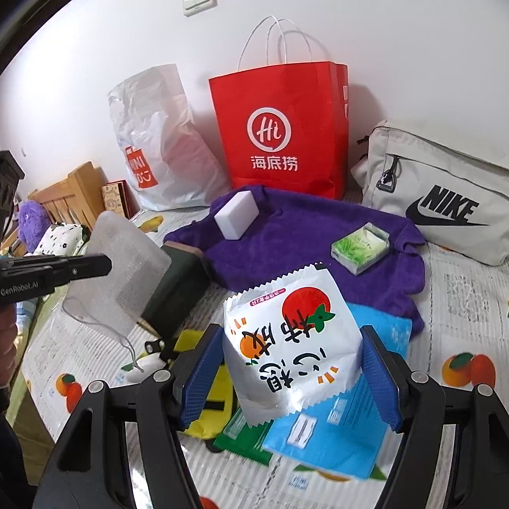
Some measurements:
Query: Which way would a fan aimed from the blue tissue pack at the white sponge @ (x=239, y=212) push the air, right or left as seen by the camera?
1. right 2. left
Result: 2.
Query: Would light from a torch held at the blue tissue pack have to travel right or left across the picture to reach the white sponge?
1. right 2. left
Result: 2.
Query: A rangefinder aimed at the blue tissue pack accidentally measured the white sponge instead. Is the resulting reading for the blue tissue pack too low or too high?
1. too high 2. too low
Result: 1.
